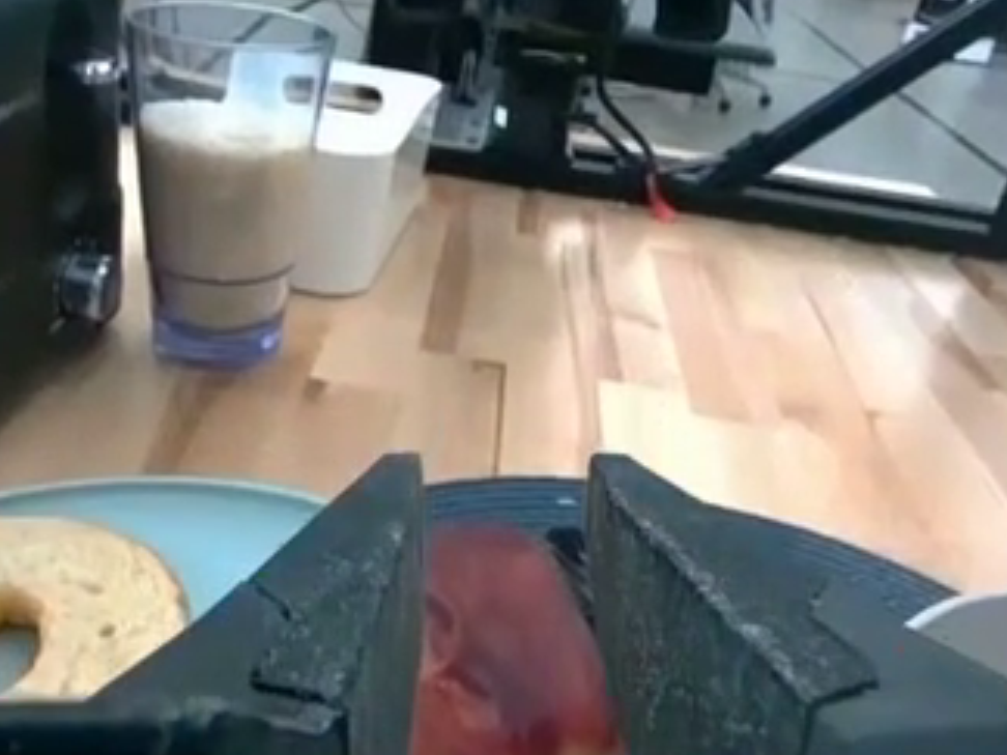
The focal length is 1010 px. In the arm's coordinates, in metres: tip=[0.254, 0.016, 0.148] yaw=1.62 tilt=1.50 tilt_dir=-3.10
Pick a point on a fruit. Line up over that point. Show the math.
Fruit: pixel (501, 685)
Going straight down, the gripper lands: below the picture
Offset right in the picture ~ 0.022 m
Offset up in the picture ~ 0.076 m
Picture right, in the arm's axes = (cos(yaw), sin(yaw)) = (cos(1.62), sin(1.62)) = (-0.049, 0.999)
Picture up, in the arm's axes = (-sin(yaw), cos(yaw)) = (-0.999, -0.049)
Move = offset right * picture right + offset up * picture up = 0.022 * (-0.049, 0.999) + 0.076 * (-0.999, -0.049) = (-0.077, 0.018) m
Target = tip + move = (0.254, 0.016) + (-0.077, 0.018) = (0.177, 0.034) m
Length of the move = sqrt((-0.077)**2 + 0.018**2) = 0.079 m
Already lined up (within 0.02 m)? 0.079 >= 0.02, so no
